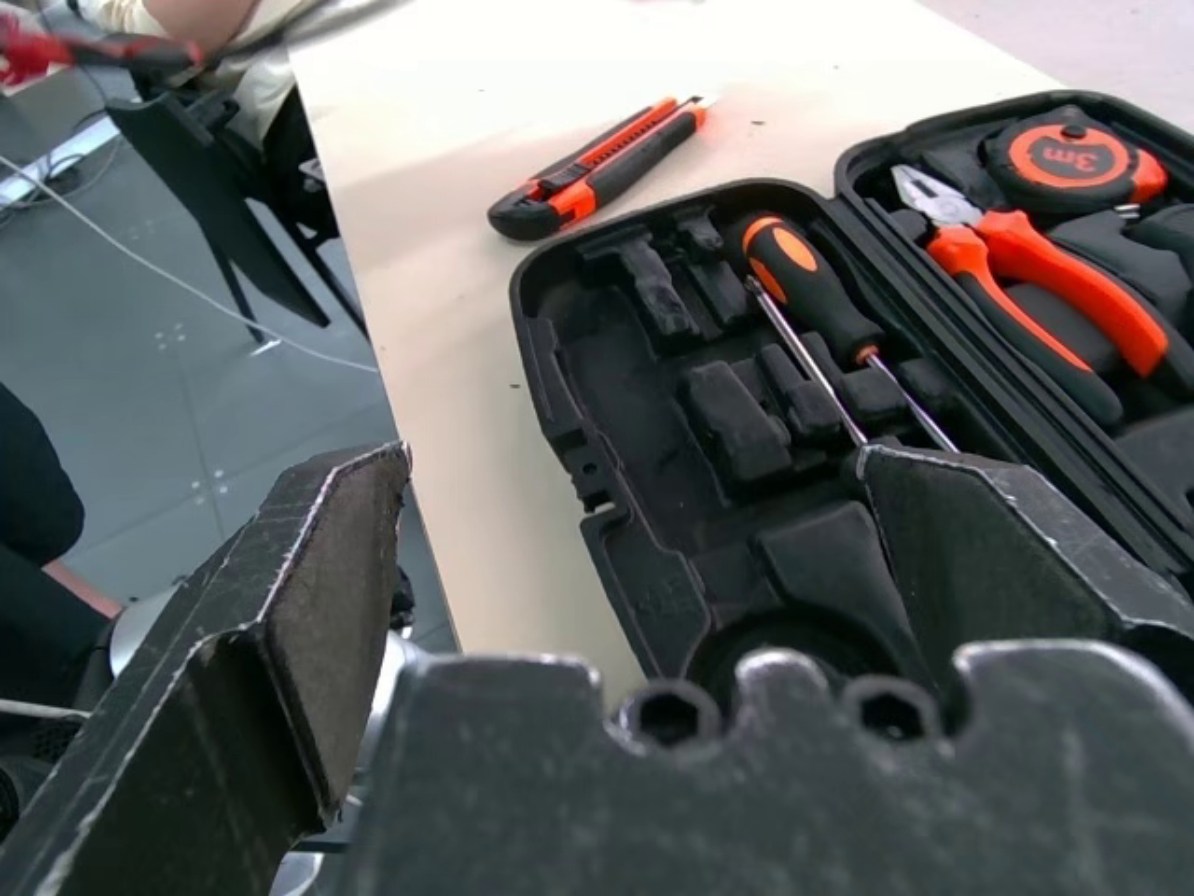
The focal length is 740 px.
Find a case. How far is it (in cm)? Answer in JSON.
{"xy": [732, 532], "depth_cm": 24.2}
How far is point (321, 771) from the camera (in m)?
0.067
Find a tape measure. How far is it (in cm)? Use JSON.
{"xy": [1064, 163], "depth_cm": 30.3}
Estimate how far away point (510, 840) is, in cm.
4.1
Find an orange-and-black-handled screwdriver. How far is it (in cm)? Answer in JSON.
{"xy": [793, 271], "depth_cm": 29.2}
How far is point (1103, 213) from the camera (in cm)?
28.8
